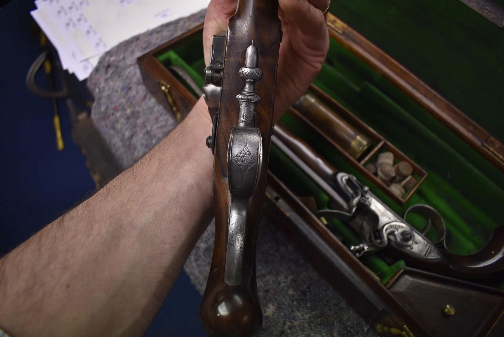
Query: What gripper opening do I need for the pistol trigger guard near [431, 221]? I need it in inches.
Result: Something like 0.9 in.
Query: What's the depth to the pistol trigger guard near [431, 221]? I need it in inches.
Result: The camera is 16.4 in from the pistol trigger guard near [431, 221].
